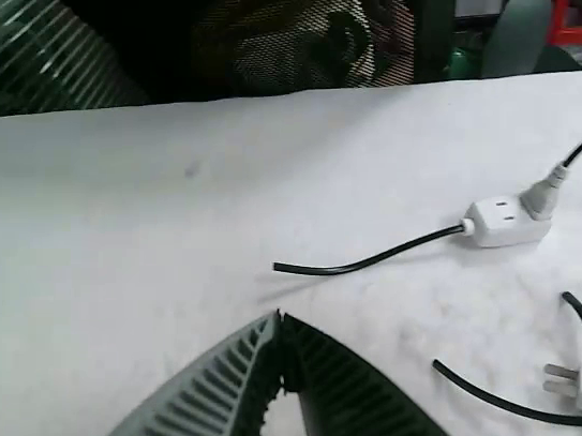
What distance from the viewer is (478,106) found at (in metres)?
0.43

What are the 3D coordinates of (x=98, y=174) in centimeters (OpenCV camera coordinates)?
(-17.0, -3.9, 43.8)

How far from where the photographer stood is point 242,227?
1.183 feet

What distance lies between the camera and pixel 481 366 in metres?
0.25

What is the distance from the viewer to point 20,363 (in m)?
0.30

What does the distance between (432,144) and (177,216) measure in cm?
21.5

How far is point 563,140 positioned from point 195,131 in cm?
31.8

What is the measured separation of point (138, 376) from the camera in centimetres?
28.3

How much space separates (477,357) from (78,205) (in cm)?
32.7

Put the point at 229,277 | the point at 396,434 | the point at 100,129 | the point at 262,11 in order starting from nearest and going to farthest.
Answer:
the point at 396,434 < the point at 229,277 < the point at 262,11 < the point at 100,129

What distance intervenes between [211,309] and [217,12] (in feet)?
0.94

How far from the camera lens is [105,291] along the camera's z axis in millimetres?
335

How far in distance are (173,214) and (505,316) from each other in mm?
249

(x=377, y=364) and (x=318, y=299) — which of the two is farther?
(x=318, y=299)

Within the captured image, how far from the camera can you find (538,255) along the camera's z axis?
11.81 inches

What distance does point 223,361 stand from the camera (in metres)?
0.11

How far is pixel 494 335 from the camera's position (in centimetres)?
26.5

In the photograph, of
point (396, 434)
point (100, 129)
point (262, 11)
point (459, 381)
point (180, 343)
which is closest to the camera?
point (396, 434)

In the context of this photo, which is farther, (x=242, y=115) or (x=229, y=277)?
(x=242, y=115)

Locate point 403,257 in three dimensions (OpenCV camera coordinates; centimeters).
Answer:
(7.4, 2.6, 31.6)

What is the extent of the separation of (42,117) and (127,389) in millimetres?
364

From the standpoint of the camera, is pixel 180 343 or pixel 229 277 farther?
pixel 229 277

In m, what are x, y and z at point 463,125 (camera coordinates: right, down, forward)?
(0.147, -0.079, 0.410)
